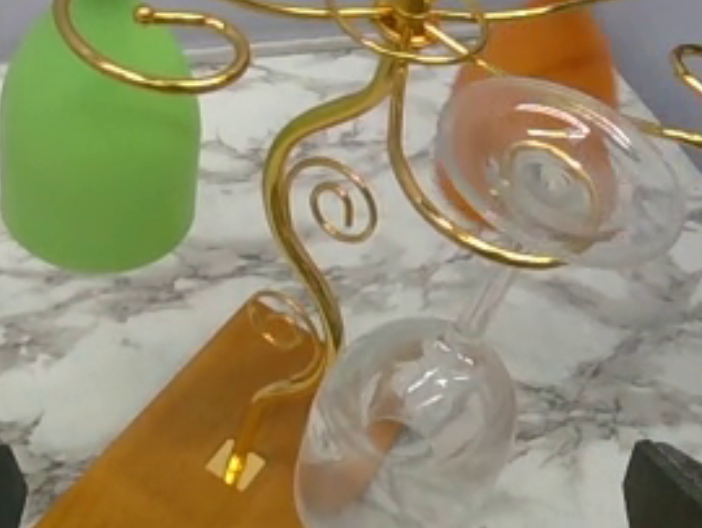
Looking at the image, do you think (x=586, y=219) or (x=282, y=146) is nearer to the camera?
(x=586, y=219)

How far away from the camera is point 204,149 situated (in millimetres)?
747

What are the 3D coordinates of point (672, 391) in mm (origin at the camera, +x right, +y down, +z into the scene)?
(225, 90, 706)

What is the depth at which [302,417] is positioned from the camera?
58.9 cm

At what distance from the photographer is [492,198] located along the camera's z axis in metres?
0.256

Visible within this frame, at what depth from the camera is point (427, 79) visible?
0.875m

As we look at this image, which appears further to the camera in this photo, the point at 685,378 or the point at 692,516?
the point at 685,378

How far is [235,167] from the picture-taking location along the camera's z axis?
742 millimetres

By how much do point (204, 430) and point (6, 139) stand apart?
0.233 metres

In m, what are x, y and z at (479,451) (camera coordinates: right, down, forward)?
(0.044, 0.064, 0.341)

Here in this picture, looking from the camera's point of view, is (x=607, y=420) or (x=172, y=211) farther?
(x=607, y=420)

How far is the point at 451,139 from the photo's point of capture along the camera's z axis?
0.263m

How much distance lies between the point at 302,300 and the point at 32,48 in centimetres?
33.5

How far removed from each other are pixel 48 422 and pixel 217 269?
159 millimetres

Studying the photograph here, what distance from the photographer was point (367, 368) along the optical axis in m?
0.335

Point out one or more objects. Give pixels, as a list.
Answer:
- clear glass (406, 446)

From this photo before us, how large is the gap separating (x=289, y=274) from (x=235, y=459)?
166mm

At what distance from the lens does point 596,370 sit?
2.301 ft
